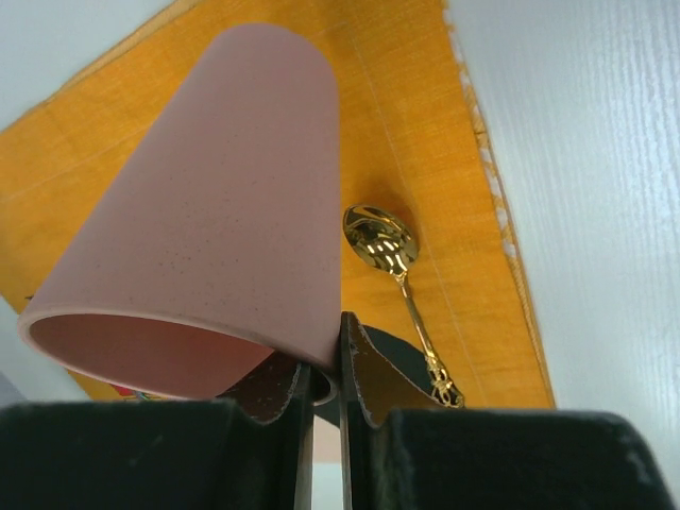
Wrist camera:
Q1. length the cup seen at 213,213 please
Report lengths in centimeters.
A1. 13.0 centimetres

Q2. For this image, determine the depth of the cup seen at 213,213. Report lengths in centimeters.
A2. 10.4 centimetres

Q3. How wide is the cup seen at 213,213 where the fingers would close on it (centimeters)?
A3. 7.7 centimetres

